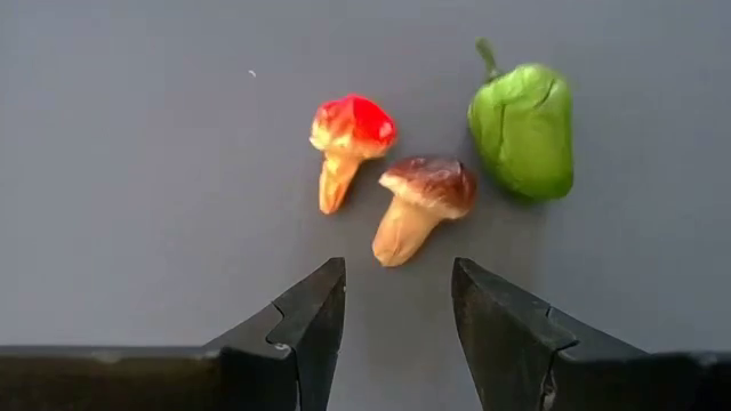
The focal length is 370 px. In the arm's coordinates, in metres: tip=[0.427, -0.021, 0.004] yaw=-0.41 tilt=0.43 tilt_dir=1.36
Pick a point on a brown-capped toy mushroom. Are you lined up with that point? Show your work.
Brown-capped toy mushroom: at (430, 182)
Where the gripper would land: (403, 270)
Gap right in the picture: about 0.008 m
Gap up in the picture: about 0.025 m
Picture right, in the arm's axes = (cos(yaw), sin(yaw)) = (cos(-0.41), sin(-0.41)) = (0.917, -0.399)
Picture up, in the arm's axes = (-sin(yaw), cos(yaw)) = (0.399, 0.917)
Move = gap right * picture right + gap up * picture up = 0.008 * (0.917, -0.399) + 0.025 * (0.399, 0.917) = (0.017, 0.020) m
New position = tip + move = (0.427, -0.021) + (0.017, 0.020) = (0.444, -0.001) m
Length of the move = sqrt(0.017^2 + 0.020^2) = 0.026 m
Lined up (within 0.02 m)? 0.026 >= 0.02, so no
